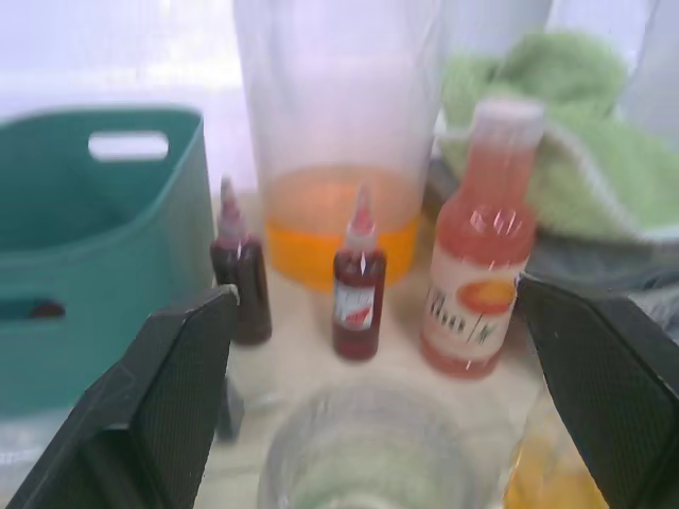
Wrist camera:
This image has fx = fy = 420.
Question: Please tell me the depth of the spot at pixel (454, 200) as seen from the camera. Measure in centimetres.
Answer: 26.4 cm

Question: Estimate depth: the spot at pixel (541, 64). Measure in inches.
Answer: 13.0 in

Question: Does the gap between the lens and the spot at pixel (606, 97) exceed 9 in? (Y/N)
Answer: Y

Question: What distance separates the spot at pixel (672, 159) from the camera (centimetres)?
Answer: 28.6 cm

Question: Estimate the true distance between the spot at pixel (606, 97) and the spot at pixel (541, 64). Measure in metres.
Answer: 0.055 m

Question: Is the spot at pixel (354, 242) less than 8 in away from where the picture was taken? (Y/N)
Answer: N

